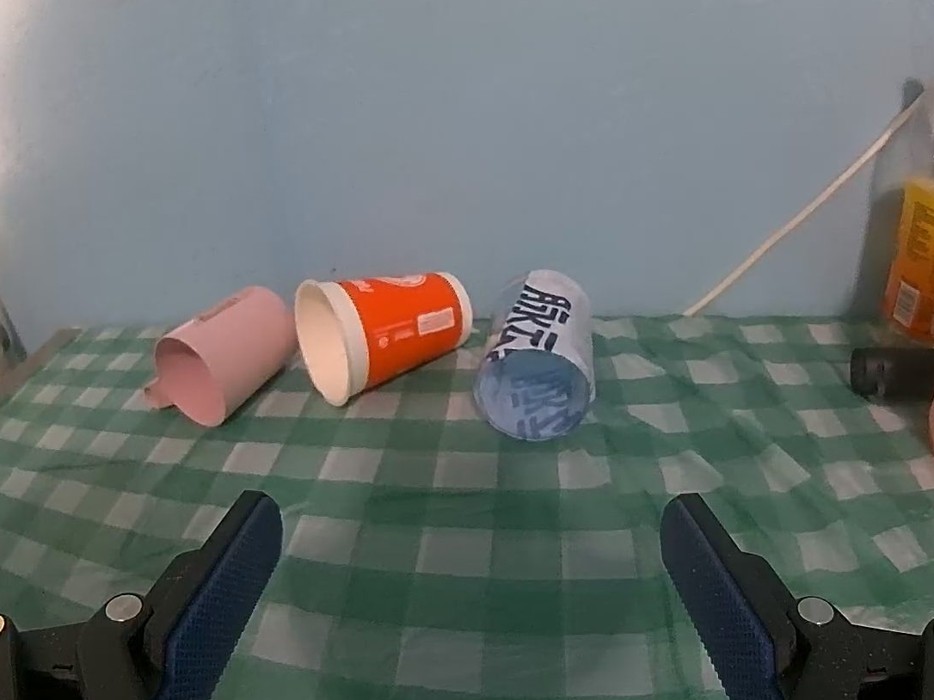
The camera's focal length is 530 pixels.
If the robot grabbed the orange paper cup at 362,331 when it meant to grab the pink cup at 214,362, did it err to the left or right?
right
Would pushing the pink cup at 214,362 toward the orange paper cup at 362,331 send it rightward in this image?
yes
